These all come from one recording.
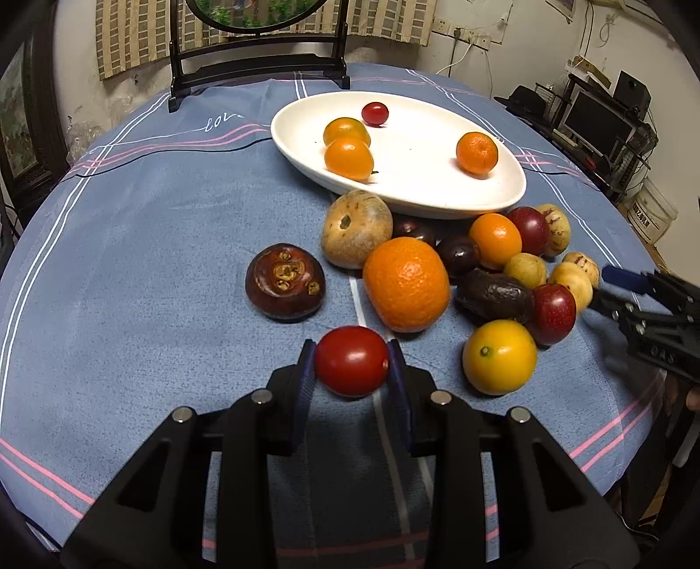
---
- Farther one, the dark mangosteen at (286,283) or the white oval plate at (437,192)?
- The white oval plate is further away.
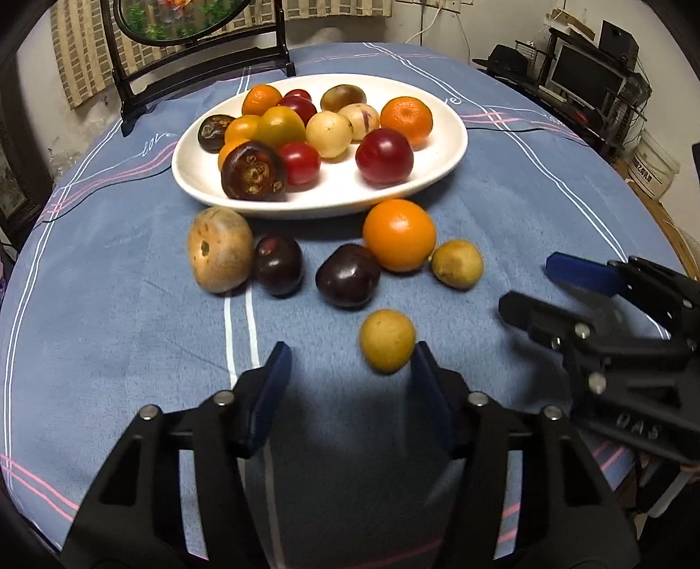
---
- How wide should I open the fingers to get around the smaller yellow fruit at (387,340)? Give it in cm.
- The smaller yellow fruit at (387,340): about 2.4 centimeters.
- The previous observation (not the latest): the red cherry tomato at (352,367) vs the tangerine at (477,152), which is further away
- My answer is the tangerine.
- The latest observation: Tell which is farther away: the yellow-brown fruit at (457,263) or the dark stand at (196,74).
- The farther one is the dark stand.
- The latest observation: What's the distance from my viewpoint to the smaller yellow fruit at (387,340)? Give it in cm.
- About 10.8 centimeters.
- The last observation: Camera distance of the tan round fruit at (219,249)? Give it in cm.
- Around 12.2 centimeters.
